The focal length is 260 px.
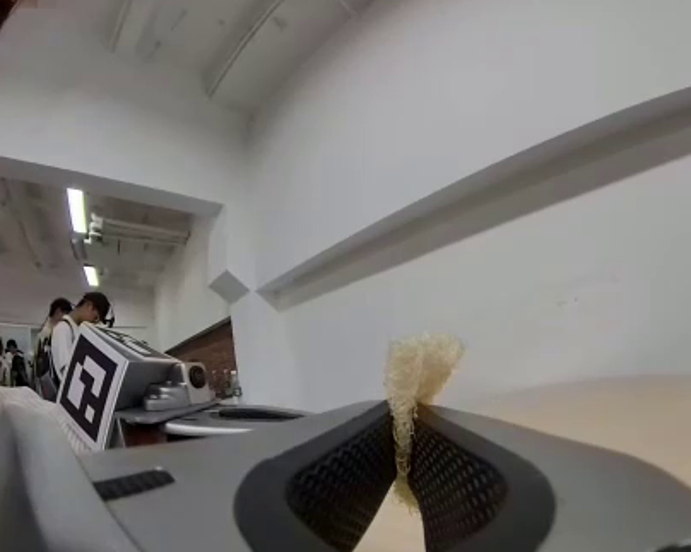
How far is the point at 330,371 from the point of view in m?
1.293

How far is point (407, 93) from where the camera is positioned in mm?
880

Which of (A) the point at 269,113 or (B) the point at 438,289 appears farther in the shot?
(A) the point at 269,113

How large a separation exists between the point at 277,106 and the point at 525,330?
6.671 ft

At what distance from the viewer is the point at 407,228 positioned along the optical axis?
100.4 centimetres

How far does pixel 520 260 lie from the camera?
691 millimetres

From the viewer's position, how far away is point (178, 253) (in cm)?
350.8

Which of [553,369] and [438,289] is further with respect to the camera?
[438,289]

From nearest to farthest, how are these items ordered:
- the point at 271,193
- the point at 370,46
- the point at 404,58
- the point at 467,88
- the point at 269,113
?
the point at 467,88
the point at 404,58
the point at 370,46
the point at 271,193
the point at 269,113

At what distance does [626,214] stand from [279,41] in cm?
212.0

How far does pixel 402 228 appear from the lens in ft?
3.331

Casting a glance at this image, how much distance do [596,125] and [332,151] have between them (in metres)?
1.060

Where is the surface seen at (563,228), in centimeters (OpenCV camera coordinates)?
(65.3, -14.6, 59.5)

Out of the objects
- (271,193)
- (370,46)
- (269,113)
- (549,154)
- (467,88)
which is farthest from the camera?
(269,113)

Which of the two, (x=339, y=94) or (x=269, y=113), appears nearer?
(x=339, y=94)

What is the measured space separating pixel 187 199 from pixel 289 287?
88.6 centimetres

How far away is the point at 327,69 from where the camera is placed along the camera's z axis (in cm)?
130.4

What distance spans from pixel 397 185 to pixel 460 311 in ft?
1.675

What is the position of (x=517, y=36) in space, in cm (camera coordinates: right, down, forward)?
(54.5, -84.9, 55.6)

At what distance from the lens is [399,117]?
89.9 centimetres

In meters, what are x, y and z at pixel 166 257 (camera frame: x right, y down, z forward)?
(-3.083, -0.296, 4.188)

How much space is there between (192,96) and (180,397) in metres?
2.306

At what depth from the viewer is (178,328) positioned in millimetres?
3230
